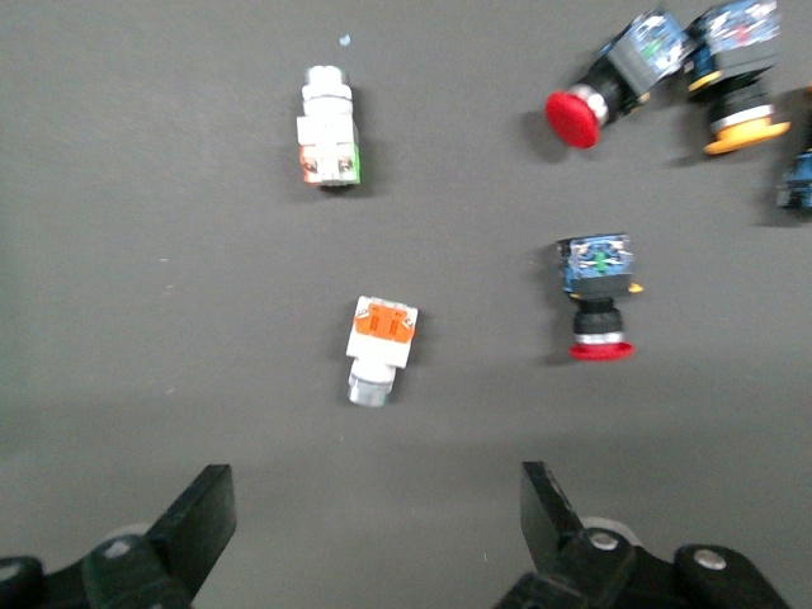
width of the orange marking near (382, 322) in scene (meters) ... 0.019
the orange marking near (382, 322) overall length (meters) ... 0.034
